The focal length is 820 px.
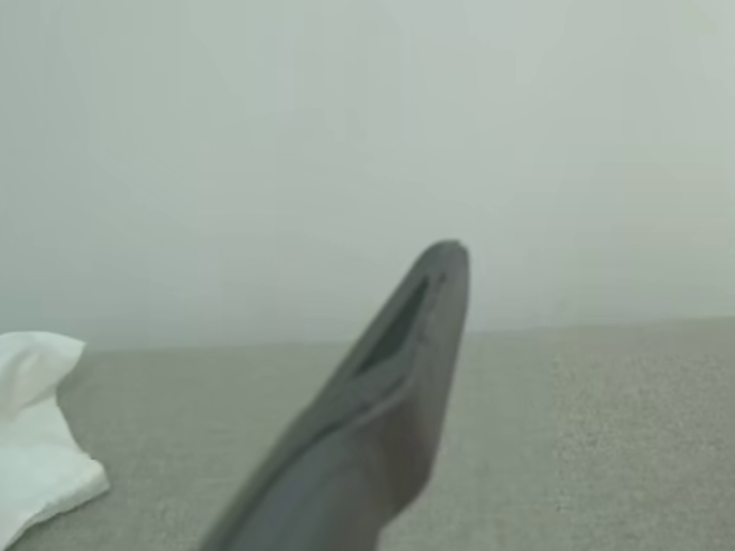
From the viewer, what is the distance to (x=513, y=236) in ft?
1.838

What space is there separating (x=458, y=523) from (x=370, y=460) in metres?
0.235

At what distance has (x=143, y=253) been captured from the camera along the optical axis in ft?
1.885

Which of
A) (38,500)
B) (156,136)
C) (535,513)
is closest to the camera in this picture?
(535,513)

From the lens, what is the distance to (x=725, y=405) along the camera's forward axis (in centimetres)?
35.0

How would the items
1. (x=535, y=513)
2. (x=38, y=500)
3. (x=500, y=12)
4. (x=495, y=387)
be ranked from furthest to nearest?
1. (x=500, y=12)
2. (x=495, y=387)
3. (x=38, y=500)
4. (x=535, y=513)

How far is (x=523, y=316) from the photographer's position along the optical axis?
587mm

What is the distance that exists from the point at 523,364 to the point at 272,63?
9.62 inches

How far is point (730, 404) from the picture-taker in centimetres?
34.9

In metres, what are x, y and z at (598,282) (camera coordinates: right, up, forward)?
(0.164, -0.008, 0.576)

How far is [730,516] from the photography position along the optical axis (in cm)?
28.7

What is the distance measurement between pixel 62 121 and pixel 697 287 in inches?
16.85

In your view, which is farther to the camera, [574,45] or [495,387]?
[574,45]

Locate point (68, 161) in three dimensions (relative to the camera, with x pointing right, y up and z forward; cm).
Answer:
(-17.1, 7.0, 55.1)

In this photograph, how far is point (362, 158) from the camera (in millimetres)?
540

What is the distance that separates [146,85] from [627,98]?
0.962ft

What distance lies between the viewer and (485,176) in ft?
1.777

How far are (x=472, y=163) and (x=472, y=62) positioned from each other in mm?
68

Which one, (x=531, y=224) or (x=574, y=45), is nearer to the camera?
(x=574, y=45)

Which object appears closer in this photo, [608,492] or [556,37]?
[608,492]

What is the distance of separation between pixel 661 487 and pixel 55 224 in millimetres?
410

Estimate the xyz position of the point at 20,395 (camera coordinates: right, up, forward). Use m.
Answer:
(-0.136, -0.048, 0.395)

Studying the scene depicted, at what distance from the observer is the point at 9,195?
561 mm
